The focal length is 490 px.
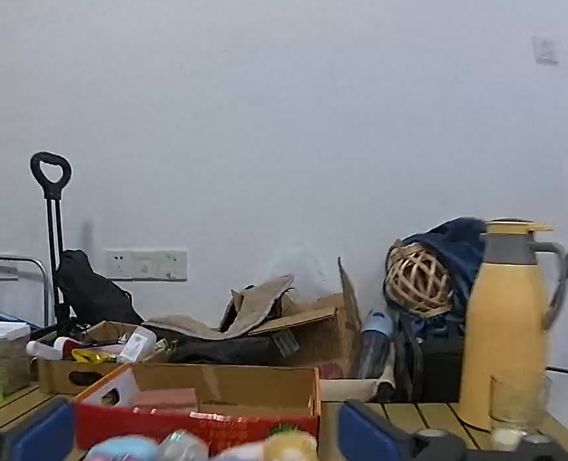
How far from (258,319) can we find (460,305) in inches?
20.09

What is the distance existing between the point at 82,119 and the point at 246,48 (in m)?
0.552

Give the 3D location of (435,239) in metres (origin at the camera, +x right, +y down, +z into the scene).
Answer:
(0.390, 0.016, 1.214)

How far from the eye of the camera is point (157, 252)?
4.622ft

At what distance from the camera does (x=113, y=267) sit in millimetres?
1418

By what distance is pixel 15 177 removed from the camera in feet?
4.720

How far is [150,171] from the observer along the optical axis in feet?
4.636

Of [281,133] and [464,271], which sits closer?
[464,271]

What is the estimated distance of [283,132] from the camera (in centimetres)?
138.9

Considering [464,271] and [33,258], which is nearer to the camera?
[464,271]

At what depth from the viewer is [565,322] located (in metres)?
1.301

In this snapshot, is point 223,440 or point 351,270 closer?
point 223,440

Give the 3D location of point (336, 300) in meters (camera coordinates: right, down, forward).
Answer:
(0.136, 0.176, 1.249)

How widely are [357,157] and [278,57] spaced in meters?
0.376

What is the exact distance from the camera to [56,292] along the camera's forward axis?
1.174m

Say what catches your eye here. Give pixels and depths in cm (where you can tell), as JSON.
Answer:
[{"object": "box", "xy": [207, 408]}, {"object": "pink block", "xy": [164, 399]}, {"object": "yellow plush", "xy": [289, 452], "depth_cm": 45.9}]

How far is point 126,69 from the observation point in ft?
4.660

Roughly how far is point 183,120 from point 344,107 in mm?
470
